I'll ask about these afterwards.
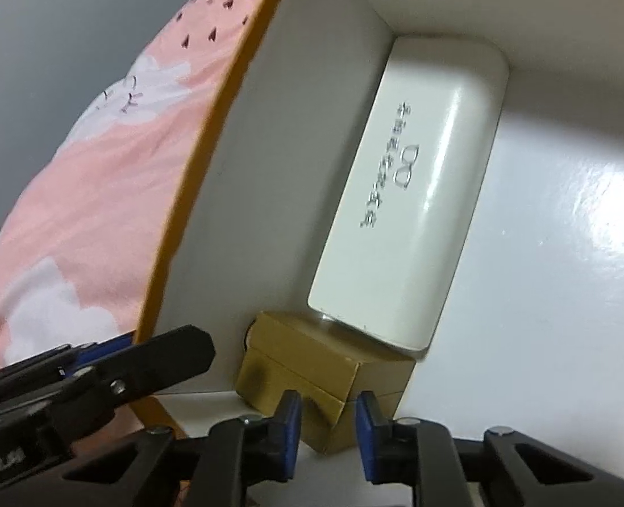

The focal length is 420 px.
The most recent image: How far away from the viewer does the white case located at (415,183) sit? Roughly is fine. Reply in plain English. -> It's about 7 inches away.
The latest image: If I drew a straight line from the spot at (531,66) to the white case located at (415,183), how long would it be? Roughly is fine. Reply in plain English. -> Estimated: 3 inches.
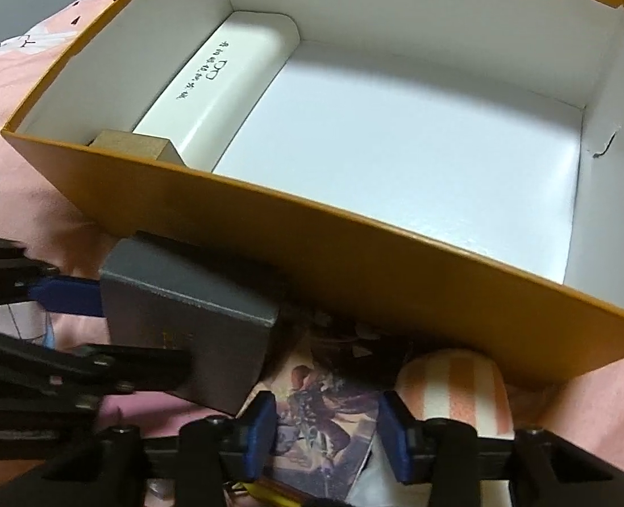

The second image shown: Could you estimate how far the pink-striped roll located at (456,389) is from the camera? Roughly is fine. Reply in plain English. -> Estimated at 6 inches.
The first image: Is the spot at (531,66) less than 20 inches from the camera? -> yep
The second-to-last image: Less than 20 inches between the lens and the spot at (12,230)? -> yep
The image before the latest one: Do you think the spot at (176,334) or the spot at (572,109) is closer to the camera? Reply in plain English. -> It's the spot at (176,334).
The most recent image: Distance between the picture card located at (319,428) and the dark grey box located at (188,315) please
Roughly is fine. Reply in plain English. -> It's about 3 inches.
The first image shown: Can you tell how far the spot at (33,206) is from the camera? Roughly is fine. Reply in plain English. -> Approximately 12 inches.
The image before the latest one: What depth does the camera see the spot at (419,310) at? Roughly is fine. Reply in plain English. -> 7 inches, roughly.
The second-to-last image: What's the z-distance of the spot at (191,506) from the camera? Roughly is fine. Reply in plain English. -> Around 2 inches.
